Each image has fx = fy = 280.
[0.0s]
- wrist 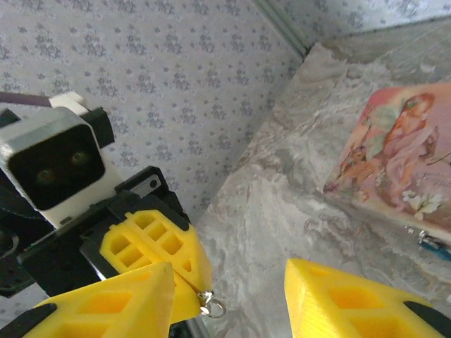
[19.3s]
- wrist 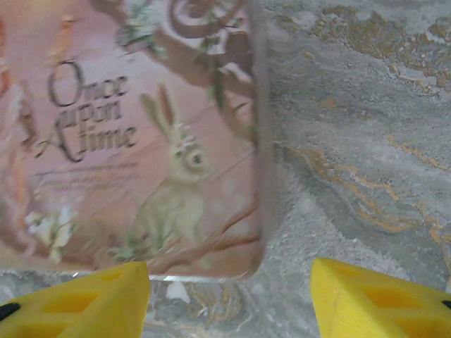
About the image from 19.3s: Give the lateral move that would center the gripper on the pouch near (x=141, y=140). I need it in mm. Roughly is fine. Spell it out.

Left forty-six millimetres.

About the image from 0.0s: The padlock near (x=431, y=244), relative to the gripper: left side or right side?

Right.

